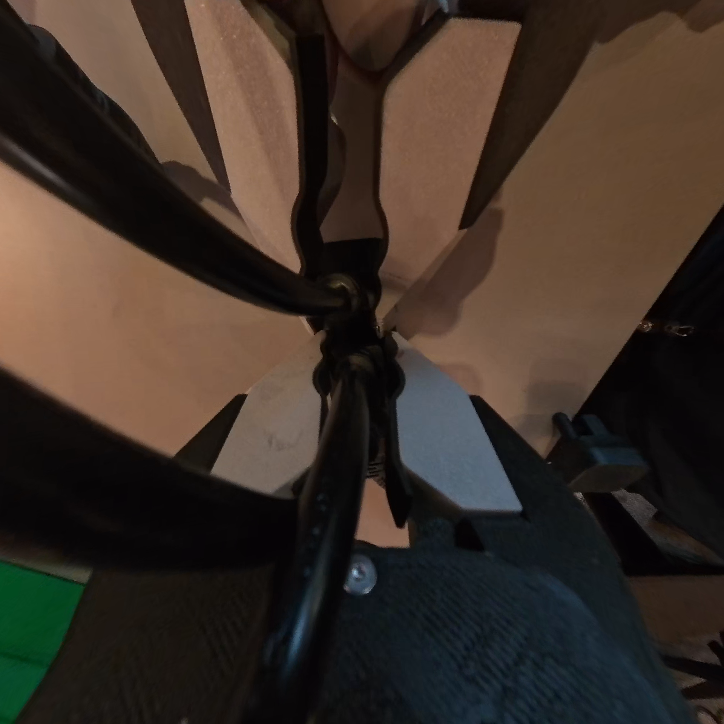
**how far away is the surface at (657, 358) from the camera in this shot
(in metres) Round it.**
0.25 m

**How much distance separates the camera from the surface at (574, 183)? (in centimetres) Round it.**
15 cm

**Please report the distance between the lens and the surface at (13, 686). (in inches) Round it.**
7 in

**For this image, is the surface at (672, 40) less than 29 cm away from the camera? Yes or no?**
Yes

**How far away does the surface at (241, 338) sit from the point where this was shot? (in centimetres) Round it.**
18 cm

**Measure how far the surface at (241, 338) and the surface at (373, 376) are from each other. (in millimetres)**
111 mm

